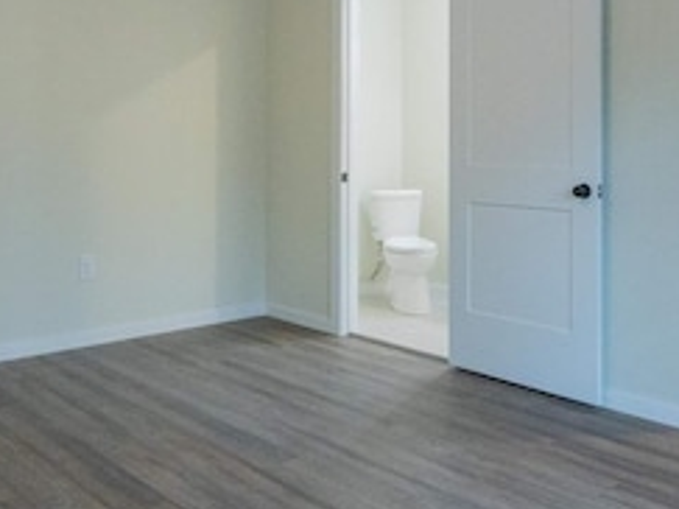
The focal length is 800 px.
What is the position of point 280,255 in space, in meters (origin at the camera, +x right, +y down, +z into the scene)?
(-0.39, -0.01, 5.18)

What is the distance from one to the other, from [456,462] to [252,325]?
2.21 metres

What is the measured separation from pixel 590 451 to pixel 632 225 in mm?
947

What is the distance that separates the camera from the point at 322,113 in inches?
188

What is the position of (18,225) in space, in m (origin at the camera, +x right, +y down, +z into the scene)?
(-1.70, -0.16, 4.13)

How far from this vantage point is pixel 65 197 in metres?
4.29

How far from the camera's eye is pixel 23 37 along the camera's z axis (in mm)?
3983

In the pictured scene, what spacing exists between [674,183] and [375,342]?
1.96m

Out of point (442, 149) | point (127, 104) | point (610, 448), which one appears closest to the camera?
point (610, 448)

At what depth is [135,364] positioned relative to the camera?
417 cm

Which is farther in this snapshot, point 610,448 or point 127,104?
point 127,104

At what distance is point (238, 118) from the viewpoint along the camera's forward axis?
5.02 m

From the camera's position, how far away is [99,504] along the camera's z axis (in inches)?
105

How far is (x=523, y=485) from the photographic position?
291 cm

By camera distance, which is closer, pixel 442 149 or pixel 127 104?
pixel 127 104

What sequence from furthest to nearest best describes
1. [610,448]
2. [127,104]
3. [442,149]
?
[442,149]
[127,104]
[610,448]

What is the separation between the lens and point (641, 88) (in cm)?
340

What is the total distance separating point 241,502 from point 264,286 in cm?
265

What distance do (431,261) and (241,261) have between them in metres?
1.23

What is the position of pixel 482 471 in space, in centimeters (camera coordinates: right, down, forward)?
(49, 74, 301)

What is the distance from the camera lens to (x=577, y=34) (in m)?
3.48

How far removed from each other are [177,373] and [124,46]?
1.85m
